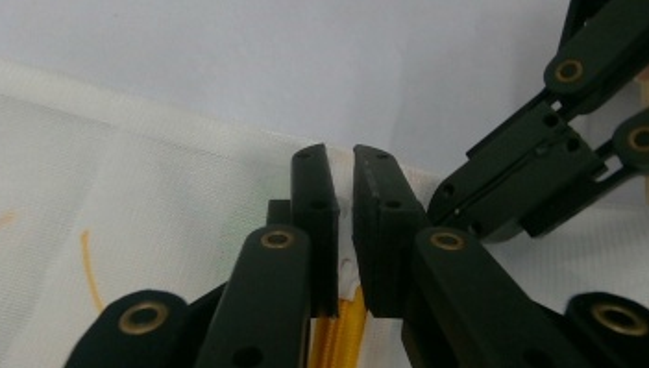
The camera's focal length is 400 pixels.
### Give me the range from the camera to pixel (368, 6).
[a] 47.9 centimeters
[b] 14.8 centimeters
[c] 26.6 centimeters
b

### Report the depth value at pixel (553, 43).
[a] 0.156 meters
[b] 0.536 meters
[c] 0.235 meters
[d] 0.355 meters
a

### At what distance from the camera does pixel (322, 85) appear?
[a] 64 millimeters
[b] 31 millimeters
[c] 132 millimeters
c

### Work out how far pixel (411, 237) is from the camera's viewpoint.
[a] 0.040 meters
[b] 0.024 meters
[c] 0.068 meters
c

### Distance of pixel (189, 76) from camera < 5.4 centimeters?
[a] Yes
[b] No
b

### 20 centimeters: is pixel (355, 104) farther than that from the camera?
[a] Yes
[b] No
b

